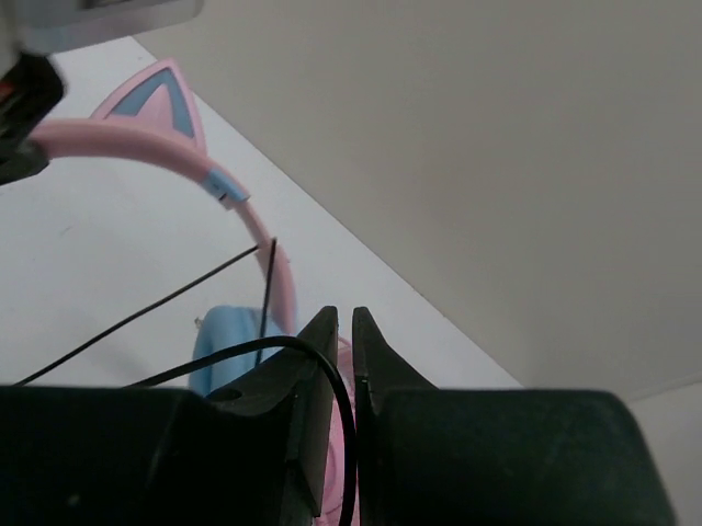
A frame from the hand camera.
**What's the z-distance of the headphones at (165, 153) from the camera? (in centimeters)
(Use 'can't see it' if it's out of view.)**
20.7 centimeters

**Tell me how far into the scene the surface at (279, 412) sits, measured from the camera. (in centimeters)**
7.0 centimeters

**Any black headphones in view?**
No

